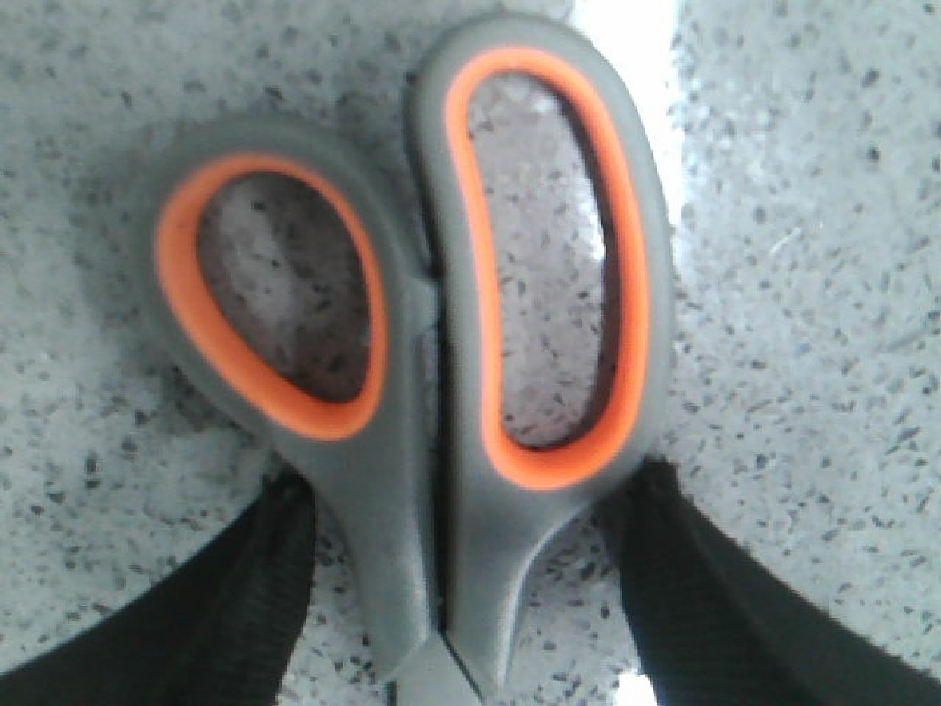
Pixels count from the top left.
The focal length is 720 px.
hand move to the scissors at pixel 446,537	Left: 0.4 cm, then down: 0.2 cm, then forward: 0.1 cm
